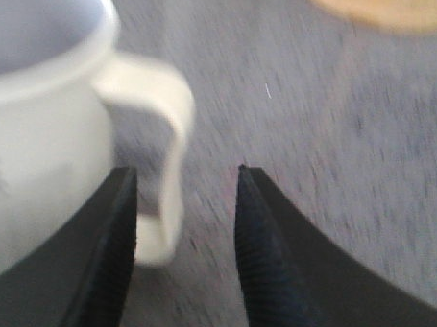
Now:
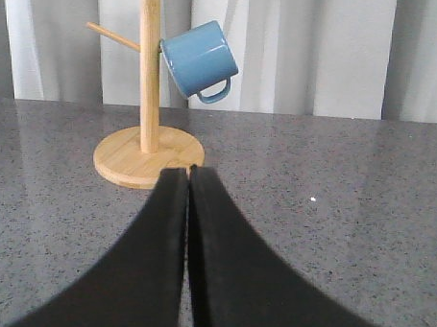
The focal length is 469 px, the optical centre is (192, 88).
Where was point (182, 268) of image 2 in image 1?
on the gripper
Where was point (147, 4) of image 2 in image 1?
out of view
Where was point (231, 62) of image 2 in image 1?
out of view
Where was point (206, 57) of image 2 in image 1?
out of view
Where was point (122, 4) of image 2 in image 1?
out of view
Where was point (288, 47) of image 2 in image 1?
out of view
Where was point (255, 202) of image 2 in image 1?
out of view
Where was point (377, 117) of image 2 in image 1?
out of view
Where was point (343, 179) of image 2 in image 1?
out of view
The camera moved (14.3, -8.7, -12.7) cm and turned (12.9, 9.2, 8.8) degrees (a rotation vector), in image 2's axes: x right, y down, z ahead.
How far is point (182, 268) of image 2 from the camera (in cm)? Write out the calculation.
Match in image 1: it moves with the camera, so can't triangulate
Estimated depth ≈ 7.8 cm
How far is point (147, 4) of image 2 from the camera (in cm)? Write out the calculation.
Match in image 1: out of view, so can't triangulate
Estimated depth ≈ 49.1 cm
